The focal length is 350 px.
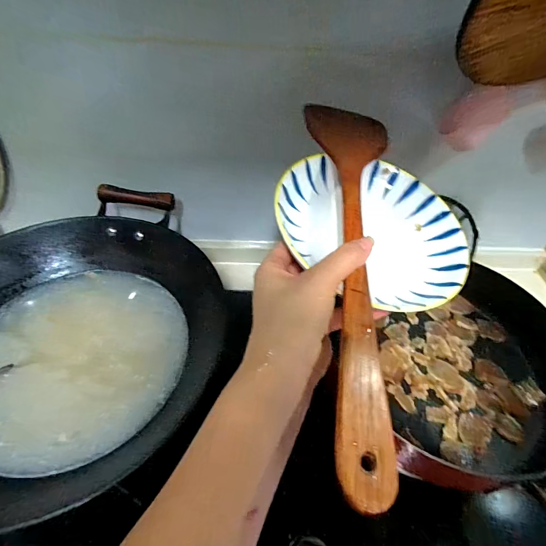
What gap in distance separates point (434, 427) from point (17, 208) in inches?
27.90

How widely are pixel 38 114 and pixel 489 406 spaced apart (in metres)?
0.755

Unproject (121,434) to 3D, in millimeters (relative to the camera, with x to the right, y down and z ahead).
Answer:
(-155, 165, 359)

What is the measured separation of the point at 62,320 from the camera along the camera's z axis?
0.447 metres

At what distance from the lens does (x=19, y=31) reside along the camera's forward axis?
0.506m

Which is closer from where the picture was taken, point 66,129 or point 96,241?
point 96,241

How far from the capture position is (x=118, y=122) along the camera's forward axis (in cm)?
66.5

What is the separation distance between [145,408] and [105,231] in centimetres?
25.7

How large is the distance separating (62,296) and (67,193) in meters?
0.260

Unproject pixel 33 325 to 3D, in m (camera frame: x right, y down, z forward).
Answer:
(-0.299, 0.066, 0.438)

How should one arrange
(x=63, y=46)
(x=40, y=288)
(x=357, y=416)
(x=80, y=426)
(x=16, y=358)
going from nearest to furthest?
1. (x=357, y=416)
2. (x=80, y=426)
3. (x=16, y=358)
4. (x=40, y=288)
5. (x=63, y=46)

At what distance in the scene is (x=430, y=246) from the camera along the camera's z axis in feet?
1.103

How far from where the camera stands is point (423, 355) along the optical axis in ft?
1.483

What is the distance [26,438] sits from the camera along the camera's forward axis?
35.3cm

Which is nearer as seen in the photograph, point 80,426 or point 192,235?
point 80,426

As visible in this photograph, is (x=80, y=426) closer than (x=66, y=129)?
Yes

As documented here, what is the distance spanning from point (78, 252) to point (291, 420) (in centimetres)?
41.2

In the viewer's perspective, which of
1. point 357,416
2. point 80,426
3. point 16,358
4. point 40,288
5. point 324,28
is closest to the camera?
point 357,416

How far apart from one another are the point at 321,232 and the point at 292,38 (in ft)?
1.991

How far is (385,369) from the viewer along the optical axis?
434 mm

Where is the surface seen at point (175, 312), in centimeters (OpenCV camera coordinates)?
(-12.8, 5.1, 46.0)

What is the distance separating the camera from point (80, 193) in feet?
2.164

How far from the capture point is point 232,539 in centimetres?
20.7
